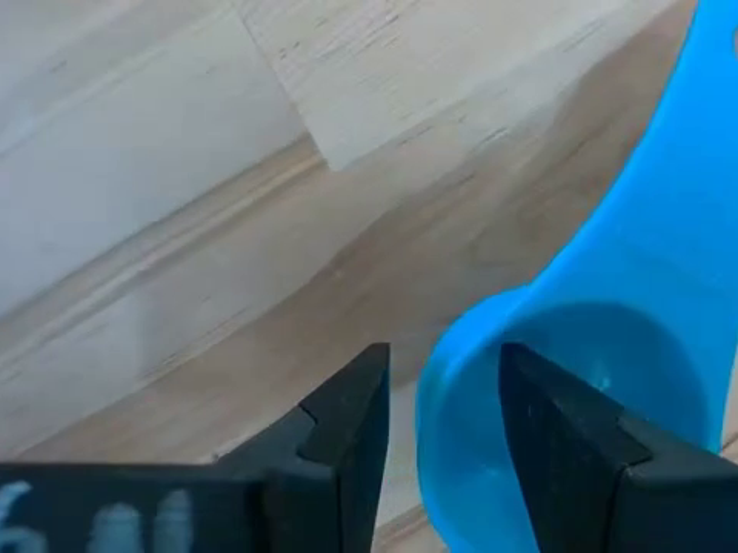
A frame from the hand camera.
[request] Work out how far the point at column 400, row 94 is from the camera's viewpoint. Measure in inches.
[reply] 4.7 inches
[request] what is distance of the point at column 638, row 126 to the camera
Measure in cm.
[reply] 12.2 centimeters
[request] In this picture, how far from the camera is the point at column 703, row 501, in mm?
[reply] 43 millimeters
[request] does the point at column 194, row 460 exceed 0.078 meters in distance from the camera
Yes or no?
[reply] yes
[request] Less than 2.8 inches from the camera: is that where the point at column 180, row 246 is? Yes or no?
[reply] no
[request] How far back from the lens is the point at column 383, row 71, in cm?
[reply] 11.8 centimeters
